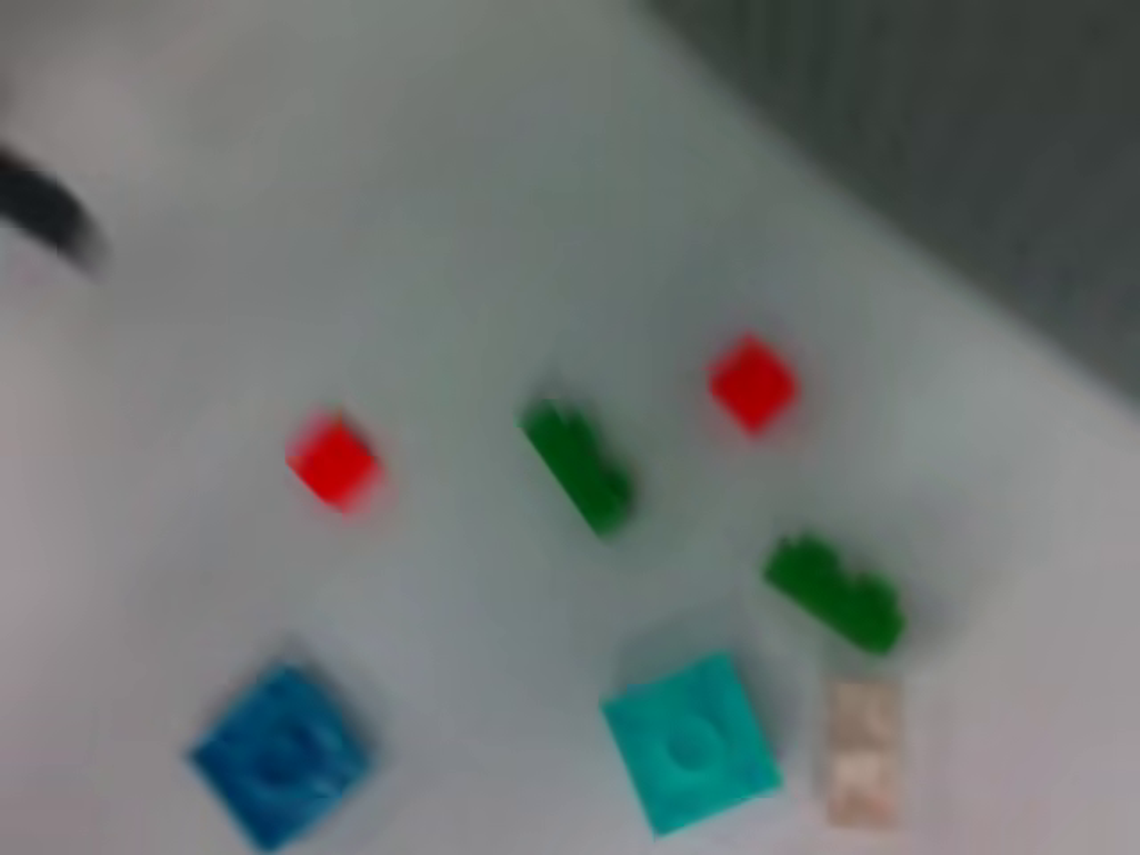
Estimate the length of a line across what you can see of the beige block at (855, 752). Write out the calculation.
Real span ≈ 1.6 cm
Edges: (826, 752), (902, 754)
Apparent span = √((902 − 826)² + (754 − 752)²) = 76 px
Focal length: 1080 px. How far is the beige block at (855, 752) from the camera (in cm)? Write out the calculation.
Depth = focal length × real span / apparent span = 1080 × 1.6 / 76 = 22.7 cm
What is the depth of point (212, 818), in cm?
26.6
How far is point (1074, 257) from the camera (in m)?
0.202
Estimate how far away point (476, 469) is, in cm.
26.8
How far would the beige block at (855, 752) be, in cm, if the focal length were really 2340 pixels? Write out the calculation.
Depth = focal length × real span / apparent span = 2340 × 1.6 / 76 = 49.3 cm
